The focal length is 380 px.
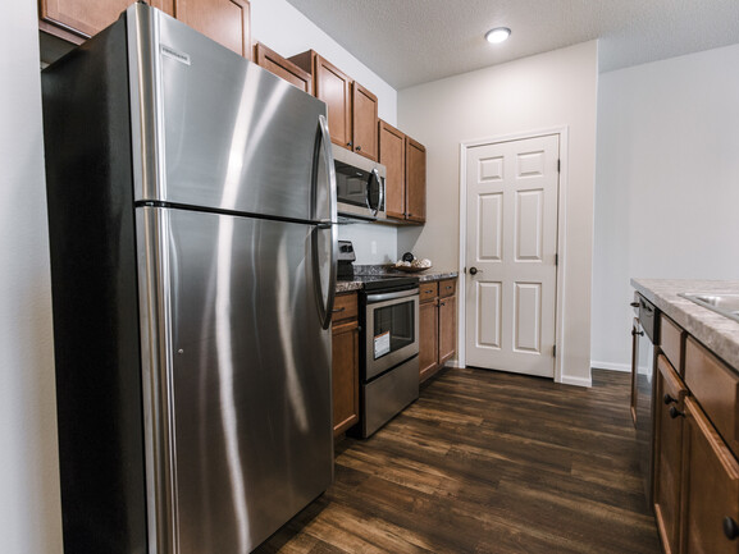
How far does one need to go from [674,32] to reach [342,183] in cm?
273

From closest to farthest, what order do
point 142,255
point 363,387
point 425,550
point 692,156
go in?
point 142,255 < point 425,550 < point 363,387 < point 692,156

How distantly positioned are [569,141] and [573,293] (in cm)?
123

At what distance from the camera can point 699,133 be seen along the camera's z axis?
3058 millimetres

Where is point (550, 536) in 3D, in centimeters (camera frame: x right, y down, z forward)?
(67, 97, 140)

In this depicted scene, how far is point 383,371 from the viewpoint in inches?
90.5

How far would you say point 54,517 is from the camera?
45.5 inches

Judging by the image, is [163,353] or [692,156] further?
[692,156]

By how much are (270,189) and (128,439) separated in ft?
2.71

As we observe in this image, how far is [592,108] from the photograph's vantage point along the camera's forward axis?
117 inches

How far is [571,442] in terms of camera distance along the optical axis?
2.11 meters

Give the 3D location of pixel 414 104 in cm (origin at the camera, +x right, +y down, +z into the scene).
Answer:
(45, -172, 376)

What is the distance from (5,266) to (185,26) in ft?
2.66

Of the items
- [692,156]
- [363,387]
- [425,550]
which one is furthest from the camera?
[692,156]

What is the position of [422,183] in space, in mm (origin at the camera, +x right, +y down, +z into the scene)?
(504, -895, 3619)

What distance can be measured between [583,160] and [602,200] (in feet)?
1.99

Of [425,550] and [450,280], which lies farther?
[450,280]

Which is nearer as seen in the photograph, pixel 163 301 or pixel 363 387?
pixel 163 301

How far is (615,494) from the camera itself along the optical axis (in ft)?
5.36

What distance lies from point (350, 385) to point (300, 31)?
2399mm

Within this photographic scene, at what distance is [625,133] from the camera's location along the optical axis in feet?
10.8

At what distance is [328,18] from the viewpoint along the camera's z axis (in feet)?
8.74

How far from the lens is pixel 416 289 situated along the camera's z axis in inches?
105
